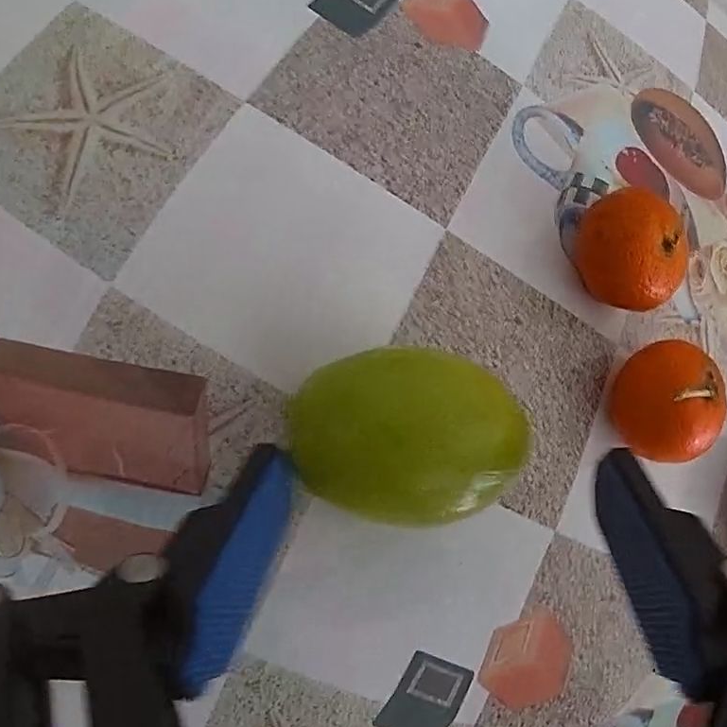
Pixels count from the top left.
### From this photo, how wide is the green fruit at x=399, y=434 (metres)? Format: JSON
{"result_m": 0.049}

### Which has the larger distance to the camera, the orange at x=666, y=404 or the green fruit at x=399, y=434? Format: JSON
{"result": "orange"}

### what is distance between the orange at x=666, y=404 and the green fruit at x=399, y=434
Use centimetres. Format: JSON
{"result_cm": 8.0}

